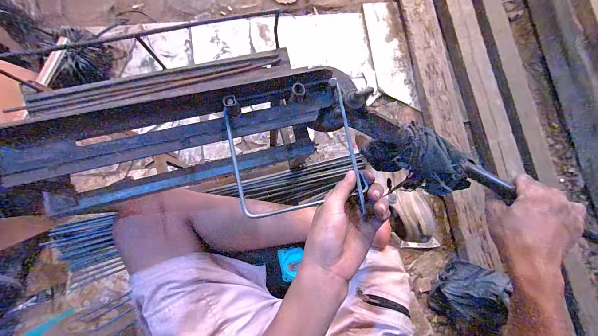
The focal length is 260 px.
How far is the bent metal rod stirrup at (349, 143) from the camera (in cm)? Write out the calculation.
Edges: (334, 84), (365, 214)
Actual size ≈ 16.1 cm
Apparent size = √((365 − 334)² + (214 − 84)²) = 134 px
Depth = focal length × actual size ÷ apparent size = 260 × 16.1 ÷ 134 = 31.2 cm
